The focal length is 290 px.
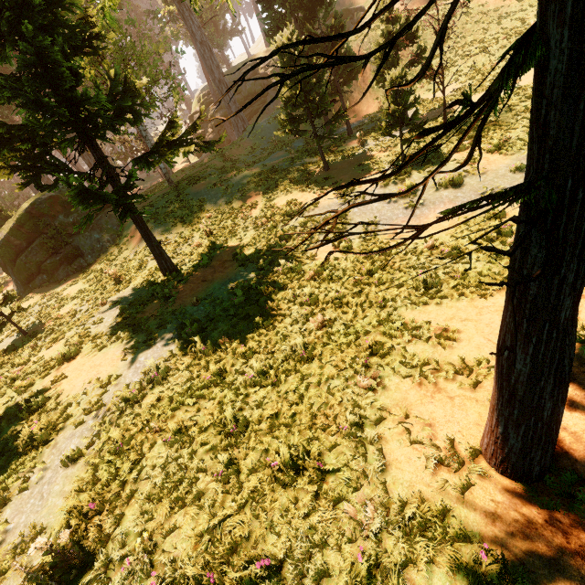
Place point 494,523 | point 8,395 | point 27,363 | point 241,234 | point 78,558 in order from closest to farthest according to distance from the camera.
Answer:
point 494,523, point 78,558, point 8,395, point 27,363, point 241,234

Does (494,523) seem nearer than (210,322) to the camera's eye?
Yes

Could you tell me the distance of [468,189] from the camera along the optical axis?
34.2 feet

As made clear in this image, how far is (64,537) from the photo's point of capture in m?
4.16

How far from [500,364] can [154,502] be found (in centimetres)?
548

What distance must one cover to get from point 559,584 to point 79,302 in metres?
18.5

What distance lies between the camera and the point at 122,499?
4.98 m

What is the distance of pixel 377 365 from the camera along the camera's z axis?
621 centimetres

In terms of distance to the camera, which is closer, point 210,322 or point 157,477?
point 157,477

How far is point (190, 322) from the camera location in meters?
9.36

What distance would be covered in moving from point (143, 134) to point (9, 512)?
22.5 meters

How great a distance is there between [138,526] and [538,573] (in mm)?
5181

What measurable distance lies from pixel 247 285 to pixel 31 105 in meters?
7.53

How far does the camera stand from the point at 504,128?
12.0 metres

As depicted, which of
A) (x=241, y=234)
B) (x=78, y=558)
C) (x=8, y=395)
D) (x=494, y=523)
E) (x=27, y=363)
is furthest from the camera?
(x=241, y=234)

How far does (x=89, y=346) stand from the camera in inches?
396

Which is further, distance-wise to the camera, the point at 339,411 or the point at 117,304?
the point at 117,304

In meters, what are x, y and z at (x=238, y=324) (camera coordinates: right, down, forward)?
(-1.67, 0.99, 8.97)

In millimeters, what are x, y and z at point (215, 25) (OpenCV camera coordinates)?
(-12427, -43018, 47062)

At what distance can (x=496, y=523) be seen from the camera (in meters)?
3.55

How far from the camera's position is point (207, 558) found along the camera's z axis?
395 centimetres

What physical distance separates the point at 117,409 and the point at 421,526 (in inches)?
259

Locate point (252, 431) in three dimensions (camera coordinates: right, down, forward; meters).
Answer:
(-0.74, 2.61, 5.47)
